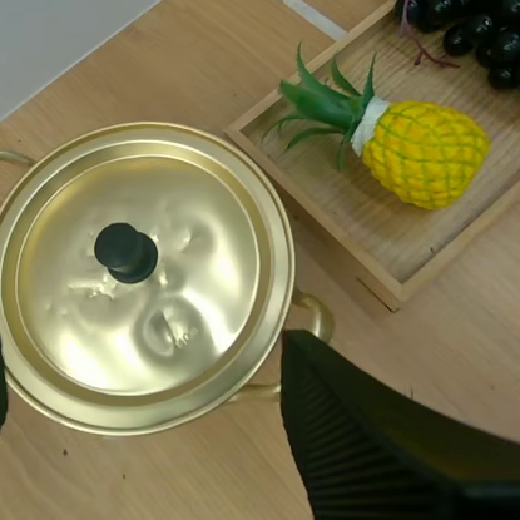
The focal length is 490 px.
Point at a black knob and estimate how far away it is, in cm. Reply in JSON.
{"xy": [125, 249], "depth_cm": 23.2}
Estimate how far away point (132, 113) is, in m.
0.383
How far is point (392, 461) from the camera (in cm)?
6.2
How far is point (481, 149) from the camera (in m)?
0.266
